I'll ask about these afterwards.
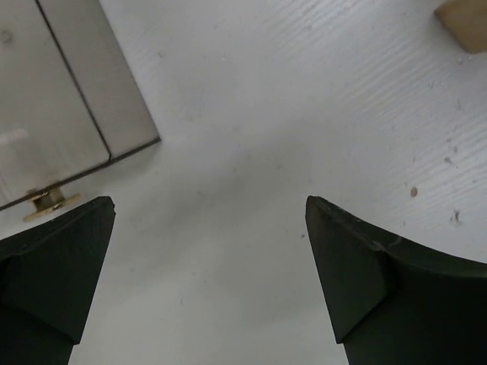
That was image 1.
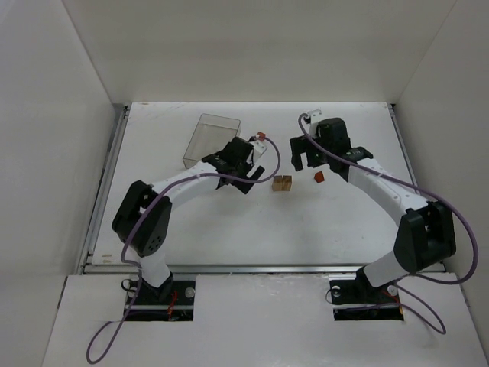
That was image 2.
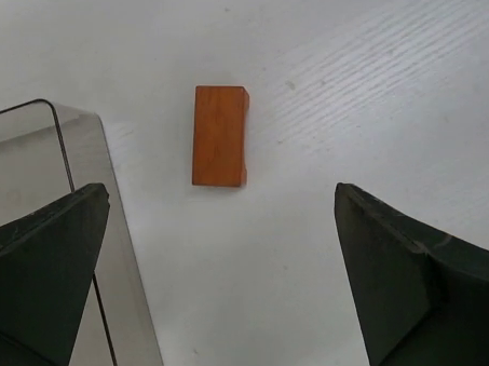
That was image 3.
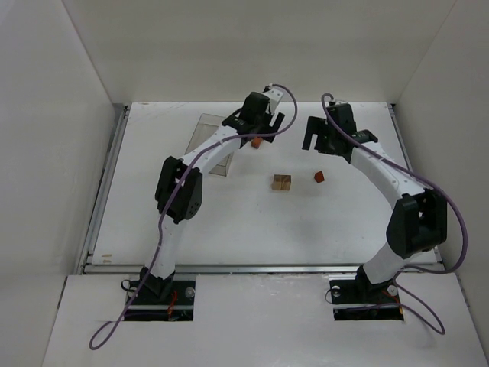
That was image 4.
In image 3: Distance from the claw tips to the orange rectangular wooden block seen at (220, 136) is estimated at 9.7 centimeters.
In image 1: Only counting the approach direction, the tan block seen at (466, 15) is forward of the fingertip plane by 5.7 centimeters.
